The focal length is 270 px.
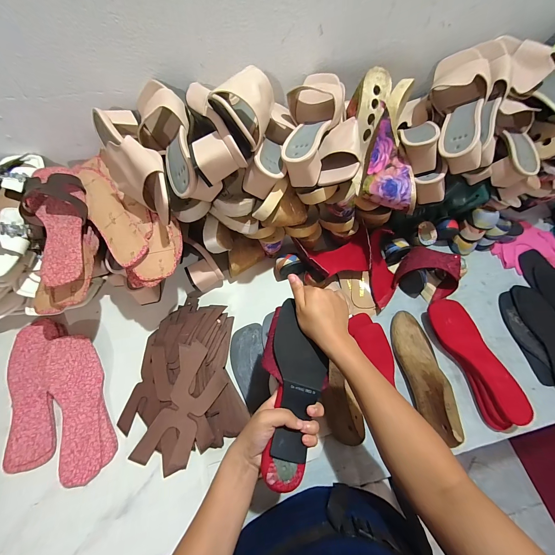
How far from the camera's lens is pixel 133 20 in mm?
392

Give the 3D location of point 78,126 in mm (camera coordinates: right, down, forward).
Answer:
(-373, -282, 499)

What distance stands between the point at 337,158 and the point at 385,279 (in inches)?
11.96

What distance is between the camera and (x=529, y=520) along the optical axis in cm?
104.8

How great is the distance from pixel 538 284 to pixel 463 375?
0.319 m

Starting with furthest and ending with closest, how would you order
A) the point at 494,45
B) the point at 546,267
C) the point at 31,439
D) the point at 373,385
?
the point at 546,267, the point at 494,45, the point at 31,439, the point at 373,385

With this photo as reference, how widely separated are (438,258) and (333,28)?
1.557ft

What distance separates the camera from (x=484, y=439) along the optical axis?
0.487 m

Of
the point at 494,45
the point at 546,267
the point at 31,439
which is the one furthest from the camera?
the point at 546,267

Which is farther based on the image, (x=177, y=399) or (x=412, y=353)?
(x=412, y=353)

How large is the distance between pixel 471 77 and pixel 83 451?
87.9 centimetres

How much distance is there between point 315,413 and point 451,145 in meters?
0.480

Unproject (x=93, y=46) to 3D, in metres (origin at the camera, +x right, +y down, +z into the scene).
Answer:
(-0.282, -0.353, 0.408)

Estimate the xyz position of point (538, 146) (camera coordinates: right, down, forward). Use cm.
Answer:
(54.1, -27.2, 55.2)

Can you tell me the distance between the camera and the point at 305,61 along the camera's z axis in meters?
0.493

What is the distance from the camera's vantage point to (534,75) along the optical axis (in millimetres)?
496

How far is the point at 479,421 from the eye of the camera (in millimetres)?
496

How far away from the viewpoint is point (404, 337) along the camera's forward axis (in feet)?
1.751

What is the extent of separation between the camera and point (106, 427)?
1.504 feet

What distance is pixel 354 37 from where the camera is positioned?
478 mm

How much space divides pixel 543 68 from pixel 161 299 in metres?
0.863

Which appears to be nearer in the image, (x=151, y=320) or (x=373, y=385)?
(x=373, y=385)
